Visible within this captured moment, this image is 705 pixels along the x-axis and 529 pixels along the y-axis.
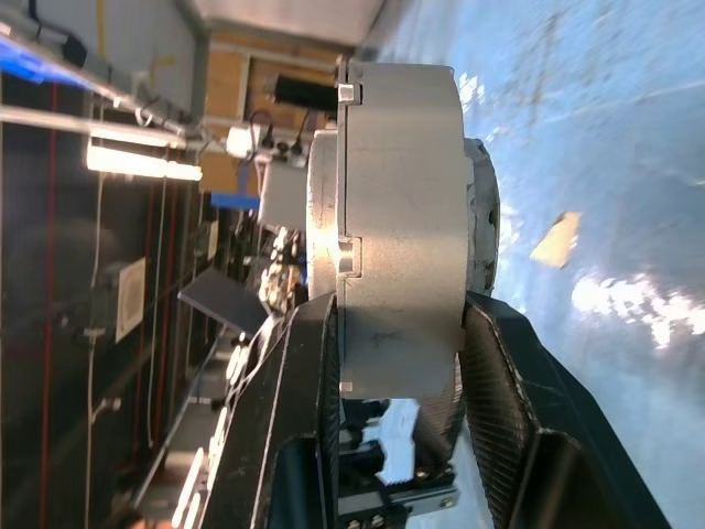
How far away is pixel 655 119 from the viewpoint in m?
0.141

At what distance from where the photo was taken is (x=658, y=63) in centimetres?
14.3

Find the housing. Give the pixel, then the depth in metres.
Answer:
(399, 220), 0.087 metres

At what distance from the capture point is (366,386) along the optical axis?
0.327ft

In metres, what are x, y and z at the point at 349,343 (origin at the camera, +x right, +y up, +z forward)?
(0.001, -0.016, 0.093)

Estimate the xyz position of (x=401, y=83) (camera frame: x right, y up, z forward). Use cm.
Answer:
(1.3, 4.2, 9.9)

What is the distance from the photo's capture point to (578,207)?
6.90 inches

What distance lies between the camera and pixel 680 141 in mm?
131

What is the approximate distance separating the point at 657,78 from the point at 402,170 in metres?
0.115

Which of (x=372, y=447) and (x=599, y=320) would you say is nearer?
(x=599, y=320)

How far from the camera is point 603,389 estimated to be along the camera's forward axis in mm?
150

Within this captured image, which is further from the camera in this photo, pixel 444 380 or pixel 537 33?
pixel 537 33

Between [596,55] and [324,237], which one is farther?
[596,55]

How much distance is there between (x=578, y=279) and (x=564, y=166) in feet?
0.170

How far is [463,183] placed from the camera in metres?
0.088

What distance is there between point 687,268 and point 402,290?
0.094 metres

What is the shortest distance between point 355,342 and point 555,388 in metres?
0.041

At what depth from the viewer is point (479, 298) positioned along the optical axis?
0.090m
